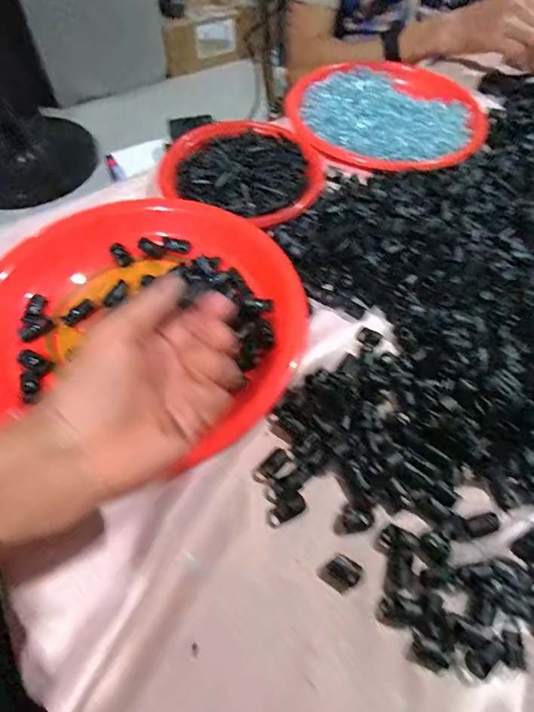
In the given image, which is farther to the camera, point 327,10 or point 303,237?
point 327,10

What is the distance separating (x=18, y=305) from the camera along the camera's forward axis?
0.351 meters

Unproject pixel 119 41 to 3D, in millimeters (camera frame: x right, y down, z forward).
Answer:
(-455, -973, 1325)

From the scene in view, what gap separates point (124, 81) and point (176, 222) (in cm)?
136.1

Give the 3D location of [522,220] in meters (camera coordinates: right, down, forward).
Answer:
(0.238, -0.126, 0.400)

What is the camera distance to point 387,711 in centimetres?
22.7

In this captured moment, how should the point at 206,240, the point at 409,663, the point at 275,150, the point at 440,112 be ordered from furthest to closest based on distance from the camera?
the point at 440,112 → the point at 275,150 → the point at 206,240 → the point at 409,663

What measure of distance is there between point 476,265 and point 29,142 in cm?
138.5

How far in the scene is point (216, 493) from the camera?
28.3cm

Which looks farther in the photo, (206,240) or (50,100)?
(50,100)

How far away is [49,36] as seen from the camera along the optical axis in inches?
46.42

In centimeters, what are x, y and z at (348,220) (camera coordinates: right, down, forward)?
(7.4, -12.4, 39.2)

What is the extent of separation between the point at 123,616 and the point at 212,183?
36.9cm

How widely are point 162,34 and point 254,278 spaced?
1.425m

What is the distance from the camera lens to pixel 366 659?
24.1 cm

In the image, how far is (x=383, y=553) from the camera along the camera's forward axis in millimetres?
271

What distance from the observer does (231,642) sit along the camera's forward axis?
0.248 meters

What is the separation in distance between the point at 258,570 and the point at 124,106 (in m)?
1.670

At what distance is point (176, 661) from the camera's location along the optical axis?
0.241 metres

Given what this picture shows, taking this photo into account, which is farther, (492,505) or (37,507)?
(492,505)

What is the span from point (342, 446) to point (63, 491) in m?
0.172

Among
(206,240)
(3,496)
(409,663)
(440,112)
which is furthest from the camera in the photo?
(440,112)

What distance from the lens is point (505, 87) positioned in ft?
1.804
